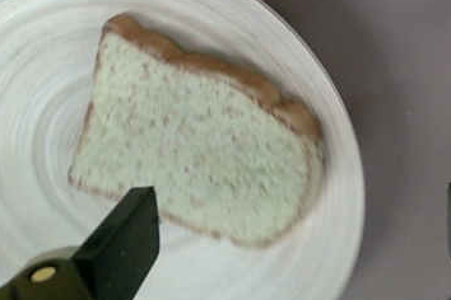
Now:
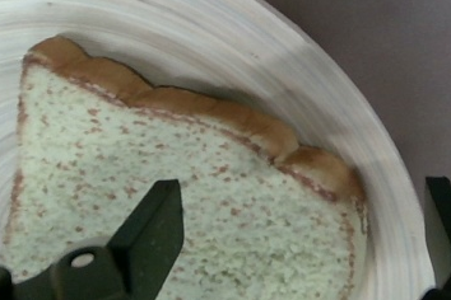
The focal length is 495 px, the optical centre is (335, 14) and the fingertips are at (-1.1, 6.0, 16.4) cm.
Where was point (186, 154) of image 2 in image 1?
[205, 98]
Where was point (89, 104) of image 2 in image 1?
[143, 60]
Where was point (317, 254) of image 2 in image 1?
[287, 170]
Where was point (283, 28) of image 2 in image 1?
[274, 20]
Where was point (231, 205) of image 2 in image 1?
[232, 134]
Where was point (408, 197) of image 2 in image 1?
[350, 137]
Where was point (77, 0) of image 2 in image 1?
out of view
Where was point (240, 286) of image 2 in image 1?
[234, 191]
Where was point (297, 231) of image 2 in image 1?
[275, 154]
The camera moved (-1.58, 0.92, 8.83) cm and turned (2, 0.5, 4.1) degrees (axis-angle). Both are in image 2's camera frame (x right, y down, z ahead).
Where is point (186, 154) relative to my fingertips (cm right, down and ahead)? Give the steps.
Same point in image 1: (205, 98)
Lens distortion: small
Without the rotation = (205, 98) rotated by (-2, -0.5, -4.1) degrees = (206, 125)
Disparity in y = 125 - 154 = -29 px
Pixels from centre = 125 - 14 = 111 px
Depth = (focal length * move down - pixels from centre * move ahead) / disparity = (495 * 0.92 - 111 * 8.83) / (-29) = (455.4 - 980.13) / (-29) = -524.73 / (-29) = 18.1 cm
Right of the camera = (x - centre x) * depth / focal length = (186 - 335) * 18.1 / 495 = -5.4 cm
Down from the camera = (y - centre y) * depth / focal length = (154 - 14) * 18.1 / 495 = 5.1 cm
From the fingertips = (right, down, depth) - fingertips = (-5.4, 5.1, 18.1) - (-1.1, 6.0, 16.4) = (-4.3, -0.9, 1.7) cm
Is that point where the fingertips would close? no
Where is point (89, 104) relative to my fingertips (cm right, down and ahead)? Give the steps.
Same point in image 1: (143, 60)
Lens distortion: small
Without the rotation = (143, 60) rotated by (-2, -0.5, -4.1) degrees = (142, 92)
Disparity in x = 142 - 89 = 53 px
Pixels from centre = 142 - 335 = -193 px
Depth = (focal length * move right - pixels from centre * move ahead) / disparity = (495 * (-1.58) - (-193) * 8.83) / 53 = (-782.1 - (-1704.19)) / 53 = 922.09 / 53 = 17.4 cm
Right of the camera = (x - centre x) * depth / focal length = (89 - 335) * 17.4 / 495 = -8.6 cm
Down from the camera = (y - centre y) * depth / focal length = (104 - 14) * 17.4 / 495 = 3.2 cm
From the fingertips = (right, down, depth) - fingertips = (-8.6, 3.2, 17.4) - (-1.1, 6.0, 16.4) = (-7.5, -2.8, 1.0) cm
Is that point where the fingertips would close? no
